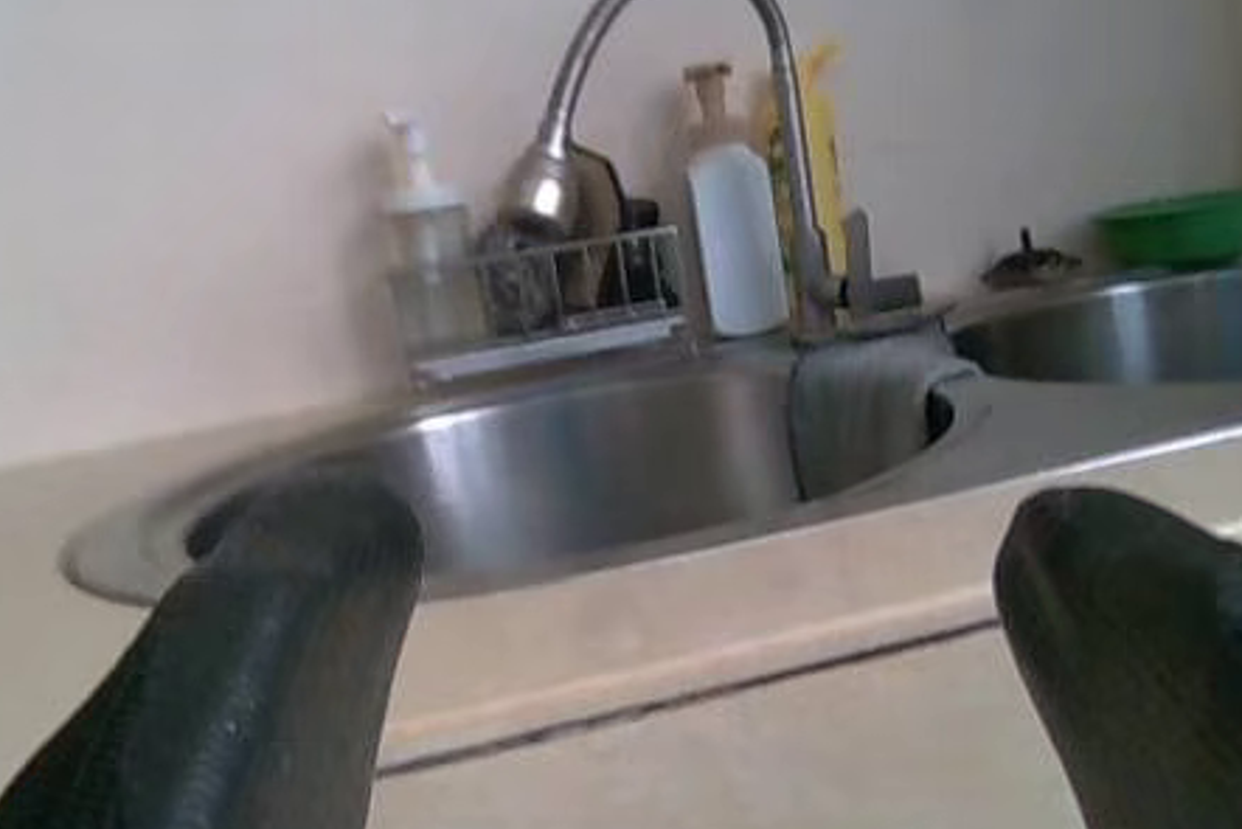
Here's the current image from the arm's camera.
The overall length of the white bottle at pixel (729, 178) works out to fourteen centimetres.
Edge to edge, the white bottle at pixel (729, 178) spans five centimetres.
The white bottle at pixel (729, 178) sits eighty-two centimetres from the camera.
